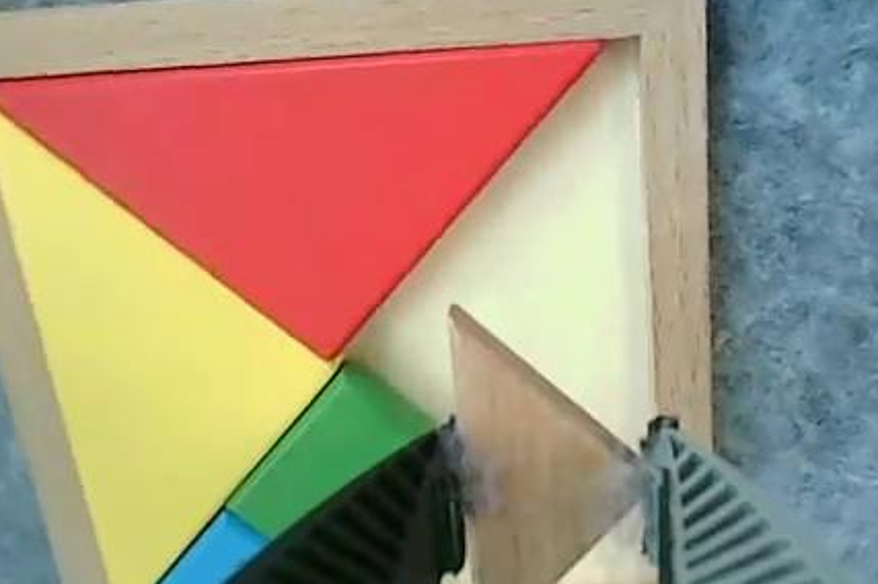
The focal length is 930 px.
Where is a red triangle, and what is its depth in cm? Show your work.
Location: (295, 169)
Edges: (291, 62), (311, 349)
Size in pixels = √((311 - 291)² + (349 - 62)²) = 288 px
Real size ≈ 4.7 cm
Depth = focal length · real size / size in pixels = 930 · 4.7 / 288 = 15.2 cm
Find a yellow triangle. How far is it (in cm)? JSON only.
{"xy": [130, 373], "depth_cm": 16.2}
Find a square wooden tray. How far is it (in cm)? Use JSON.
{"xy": [675, 192], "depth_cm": 14.2}
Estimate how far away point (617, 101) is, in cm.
14.4
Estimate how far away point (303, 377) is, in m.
0.16
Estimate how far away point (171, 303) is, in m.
0.16
